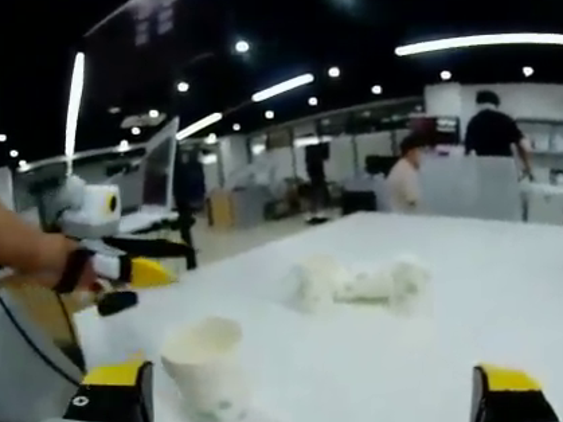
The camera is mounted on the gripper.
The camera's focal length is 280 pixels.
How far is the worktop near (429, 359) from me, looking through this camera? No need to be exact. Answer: 26 centimetres
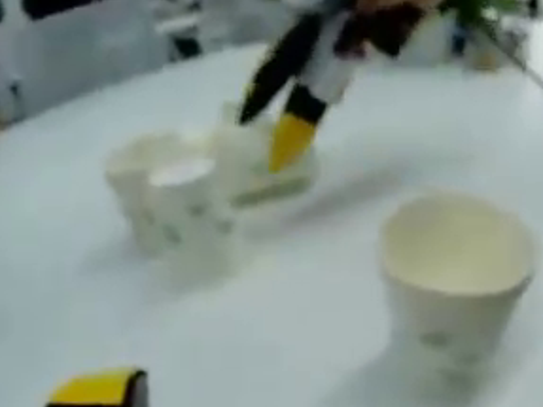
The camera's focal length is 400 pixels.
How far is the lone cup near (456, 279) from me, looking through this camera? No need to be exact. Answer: 15 centimetres
